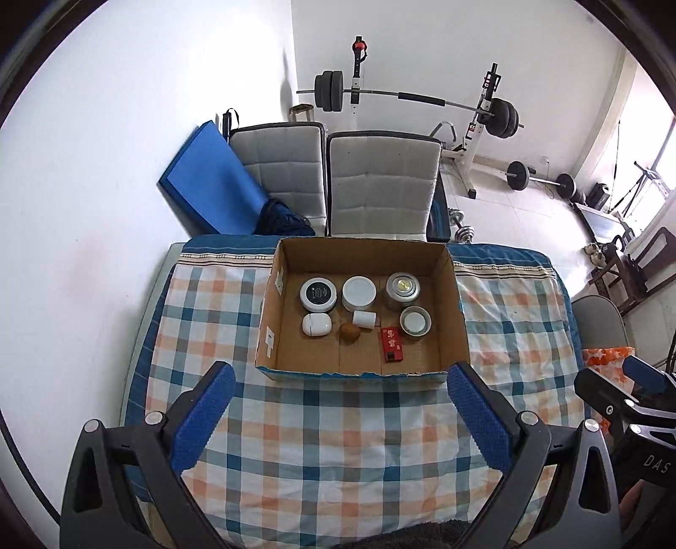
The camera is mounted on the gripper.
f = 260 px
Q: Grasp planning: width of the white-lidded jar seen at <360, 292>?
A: 6.7 cm
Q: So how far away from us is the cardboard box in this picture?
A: 47.8 cm
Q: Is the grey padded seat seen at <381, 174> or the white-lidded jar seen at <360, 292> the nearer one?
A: the white-lidded jar
